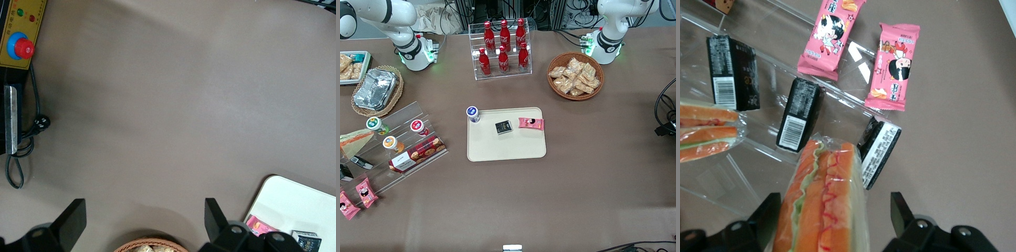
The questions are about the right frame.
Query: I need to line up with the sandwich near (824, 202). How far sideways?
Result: 0.007 meters left.
